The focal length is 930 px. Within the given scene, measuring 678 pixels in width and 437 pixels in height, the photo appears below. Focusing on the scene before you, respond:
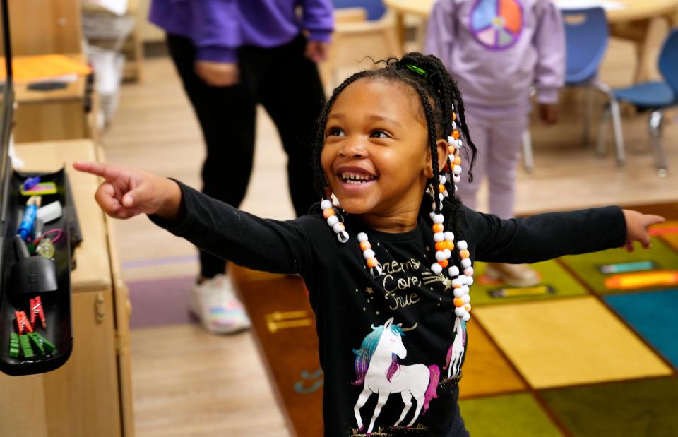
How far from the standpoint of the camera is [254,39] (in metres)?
2.77

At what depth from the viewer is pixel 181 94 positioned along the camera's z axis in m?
5.83

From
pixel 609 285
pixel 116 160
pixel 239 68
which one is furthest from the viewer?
pixel 116 160

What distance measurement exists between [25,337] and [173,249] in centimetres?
226

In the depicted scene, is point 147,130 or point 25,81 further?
point 147,130

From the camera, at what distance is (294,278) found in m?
3.40

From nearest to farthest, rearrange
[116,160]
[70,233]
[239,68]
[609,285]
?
[70,233]
[239,68]
[609,285]
[116,160]

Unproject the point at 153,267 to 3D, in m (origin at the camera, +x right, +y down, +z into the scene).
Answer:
(-0.70, 0.18, 3.52)

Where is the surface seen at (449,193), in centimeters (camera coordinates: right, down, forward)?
(19, -4, 159)

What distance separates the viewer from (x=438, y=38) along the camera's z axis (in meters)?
2.96

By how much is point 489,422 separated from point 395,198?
122cm

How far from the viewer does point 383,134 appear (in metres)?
1.46

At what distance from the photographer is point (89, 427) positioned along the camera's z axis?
6.14ft

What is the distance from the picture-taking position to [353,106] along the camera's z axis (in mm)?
1467

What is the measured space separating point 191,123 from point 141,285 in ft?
6.75

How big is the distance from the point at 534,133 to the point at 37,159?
10.5 ft

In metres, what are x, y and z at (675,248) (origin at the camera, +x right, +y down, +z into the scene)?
(1.29, 0.11, 3.58)

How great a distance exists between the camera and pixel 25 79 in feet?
9.87

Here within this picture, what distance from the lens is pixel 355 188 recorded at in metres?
1.43

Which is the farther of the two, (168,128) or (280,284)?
(168,128)

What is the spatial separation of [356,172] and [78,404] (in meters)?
0.82

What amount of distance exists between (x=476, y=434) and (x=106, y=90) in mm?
3359

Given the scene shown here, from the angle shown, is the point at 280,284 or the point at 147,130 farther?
the point at 147,130
